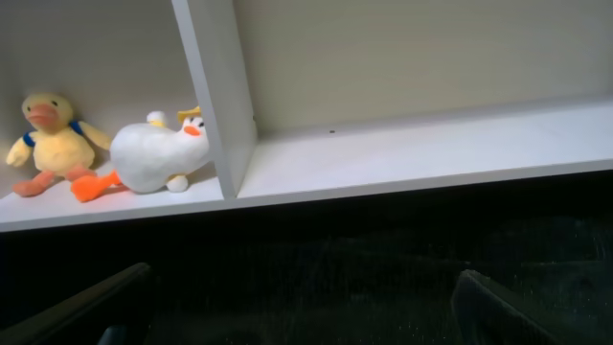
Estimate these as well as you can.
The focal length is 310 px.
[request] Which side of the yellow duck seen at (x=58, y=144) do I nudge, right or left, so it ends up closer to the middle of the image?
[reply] left
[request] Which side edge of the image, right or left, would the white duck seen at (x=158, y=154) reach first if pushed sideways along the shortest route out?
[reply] left
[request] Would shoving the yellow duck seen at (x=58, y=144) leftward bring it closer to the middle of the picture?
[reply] no
